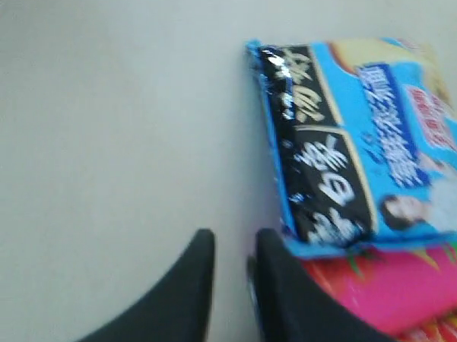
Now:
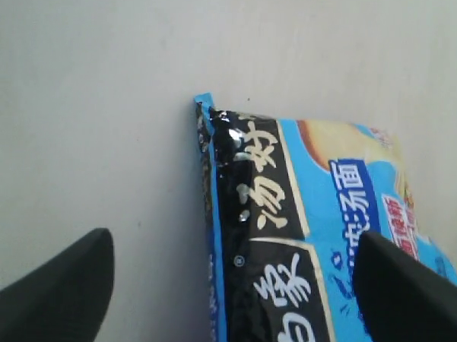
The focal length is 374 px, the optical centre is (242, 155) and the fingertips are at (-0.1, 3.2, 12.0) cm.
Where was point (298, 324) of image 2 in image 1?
[337, 181]
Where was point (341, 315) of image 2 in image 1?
[374, 175]
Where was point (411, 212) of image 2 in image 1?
[441, 100]
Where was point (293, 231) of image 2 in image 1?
[329, 121]
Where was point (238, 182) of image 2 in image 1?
[280, 92]
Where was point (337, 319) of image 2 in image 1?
[370, 178]
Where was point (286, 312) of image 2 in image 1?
[326, 173]
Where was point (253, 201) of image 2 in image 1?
[294, 104]
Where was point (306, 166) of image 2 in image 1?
[336, 74]
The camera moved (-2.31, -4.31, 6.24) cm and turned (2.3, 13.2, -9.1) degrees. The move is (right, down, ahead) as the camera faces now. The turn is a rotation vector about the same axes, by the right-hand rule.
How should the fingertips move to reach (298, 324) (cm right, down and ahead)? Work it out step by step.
Match in image 1: (337, 181)
Lens distortion: small
With the camera's turn undone = (337, 181) rotated by (-2.3, -13.2, 9.1) degrees = (243, 203)
Disparity in y = 203 - 324 = -121 px
Pixels from centre = 203 - 155 = 48 px
Depth = (focal length * move down - pixels from centre * move ahead) / disparity = (374 * (-4.31) - 48 * 6.24) / (-121) = (-1611.94 - 299.52) / (-121) = -1911.46 / (-121) = 15.8 cm
Right of the camera = (x - centre x) * depth / focal length = (298 - 242) * 15.8 / 374 = 2.4 cm
Down from the camera = (y - centre y) * depth / focal length = (324 - 155) * 15.8 / 374 = 7.1 cm
Offset = (right, down, depth) - fingertips = (2.4, 7.1, 15.8) - (-0.1, 3.2, 12.0) = (2.5, 3.9, 3.8) cm
Is that point where the fingertips would close? no
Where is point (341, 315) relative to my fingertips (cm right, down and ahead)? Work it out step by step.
Match in image 1: (374, 175)
Lens distortion: small
With the camera's turn undone = (374, 175) rotated by (-2.3, -13.2, 9.1) degrees = (278, 202)
Disparity in y = 202 - 315 = -113 px
Pixels from centre = 202 - 155 = 47 px
Depth = (focal length * move down - pixels from centre * move ahead) / disparity = (374 * (-4.31) - 47 * 6.24) / (-113) = (-1611.94 - 293.28) / (-113) = -1905.22 / (-113) = 16.9 cm
Right of the camera = (x - centre x) * depth / focal length = (341 - 242) * 16.9 / 374 = 4.5 cm
Down from the camera = (y - centre y) * depth / focal length = (315 - 155) * 16.9 / 374 = 7.2 cm
Offset = (right, down, depth) - fingertips = (4.5, 7.2, 16.9) - (-0.1, 3.2, 12.0) = (4.6, 4.0, 4.9) cm
Is that point where the fingertips would close? no
